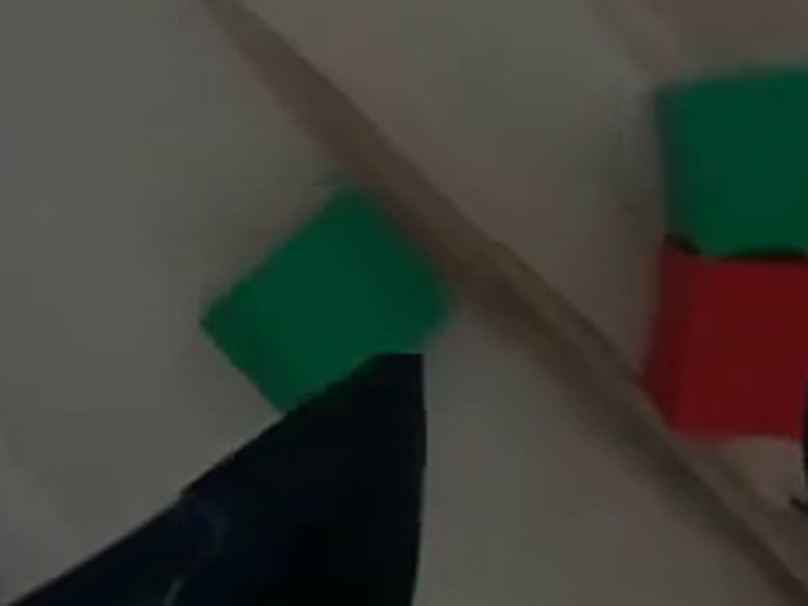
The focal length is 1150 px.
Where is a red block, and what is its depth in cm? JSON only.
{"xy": [757, 310], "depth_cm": 19.2}
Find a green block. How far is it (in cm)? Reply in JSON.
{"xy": [344, 303], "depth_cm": 20.2}
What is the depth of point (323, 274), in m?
0.20
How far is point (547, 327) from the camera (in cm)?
22.2
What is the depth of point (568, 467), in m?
0.23
